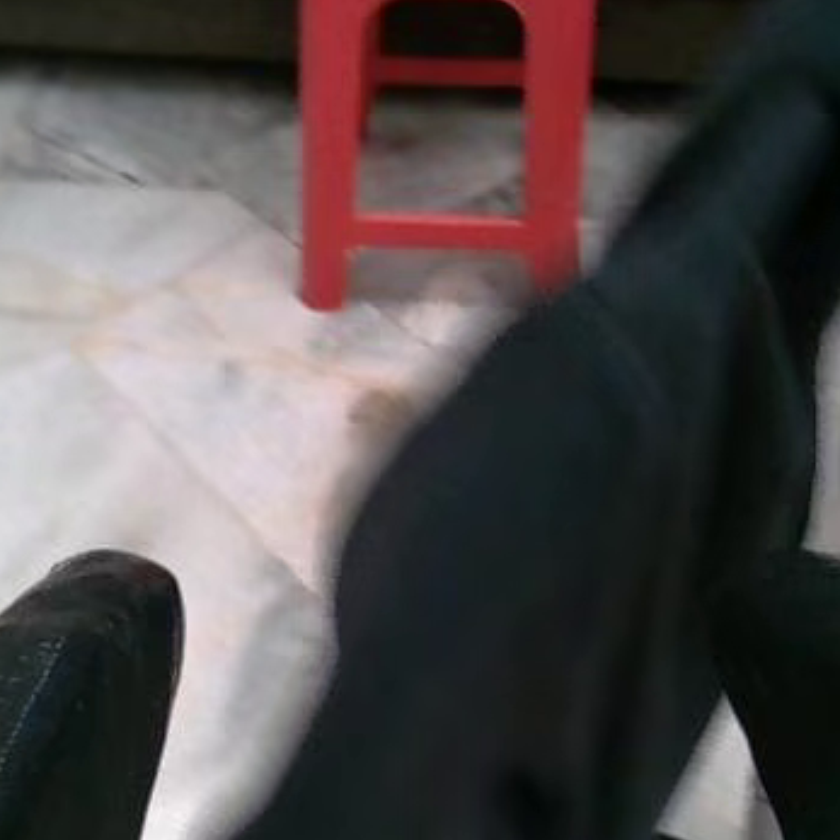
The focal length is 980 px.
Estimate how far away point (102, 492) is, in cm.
106.0
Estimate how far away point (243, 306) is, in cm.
120.3
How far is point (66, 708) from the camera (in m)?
0.068
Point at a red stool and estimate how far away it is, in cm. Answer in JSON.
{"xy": [335, 44], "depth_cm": 98.3}
